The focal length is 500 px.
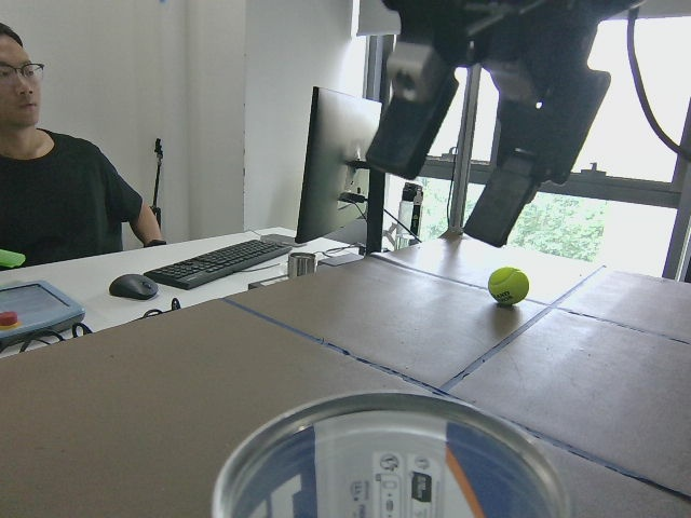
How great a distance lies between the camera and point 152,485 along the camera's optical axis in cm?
39.8

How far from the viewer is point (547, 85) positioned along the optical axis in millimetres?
270

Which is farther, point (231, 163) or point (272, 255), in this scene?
point (231, 163)

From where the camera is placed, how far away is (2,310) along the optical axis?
88.4 cm

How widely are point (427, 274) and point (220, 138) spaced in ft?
5.68

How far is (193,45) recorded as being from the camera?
2407 mm

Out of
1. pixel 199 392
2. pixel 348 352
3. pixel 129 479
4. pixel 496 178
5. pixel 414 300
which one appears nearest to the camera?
pixel 496 178

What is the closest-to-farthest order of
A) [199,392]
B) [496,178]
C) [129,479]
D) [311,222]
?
[496,178] → [129,479] → [199,392] → [311,222]

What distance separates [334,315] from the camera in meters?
0.77

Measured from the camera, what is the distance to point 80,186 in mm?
1380

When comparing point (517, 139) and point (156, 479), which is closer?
point (517, 139)

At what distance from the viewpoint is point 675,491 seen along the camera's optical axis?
427 mm

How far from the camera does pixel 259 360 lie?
612mm

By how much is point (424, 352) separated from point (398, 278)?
32.5 centimetres

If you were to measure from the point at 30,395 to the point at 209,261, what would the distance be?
79.9 cm

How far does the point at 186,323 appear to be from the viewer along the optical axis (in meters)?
0.70

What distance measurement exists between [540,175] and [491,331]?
1.612 feet

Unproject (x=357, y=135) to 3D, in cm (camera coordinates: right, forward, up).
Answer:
(2.9, 124.0, 31.3)

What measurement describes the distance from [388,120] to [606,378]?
514 mm

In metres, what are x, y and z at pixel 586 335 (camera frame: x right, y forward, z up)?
(0.363, 0.756, -0.110)

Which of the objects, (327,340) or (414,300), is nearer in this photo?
(327,340)

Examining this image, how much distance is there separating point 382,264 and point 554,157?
0.78 meters

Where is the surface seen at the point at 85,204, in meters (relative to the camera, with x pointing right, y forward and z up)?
(-0.721, 1.391, 0.159)
